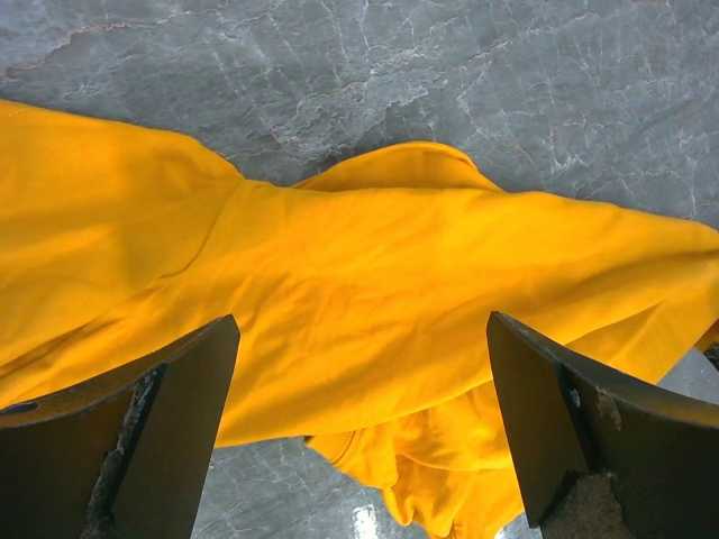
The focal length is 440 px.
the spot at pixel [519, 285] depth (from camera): 0.27 m
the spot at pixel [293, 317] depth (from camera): 0.23 m
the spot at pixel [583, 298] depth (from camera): 0.28 m
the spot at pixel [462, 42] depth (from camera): 0.27 m
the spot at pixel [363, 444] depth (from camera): 0.23 m
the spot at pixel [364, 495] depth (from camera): 0.28 m
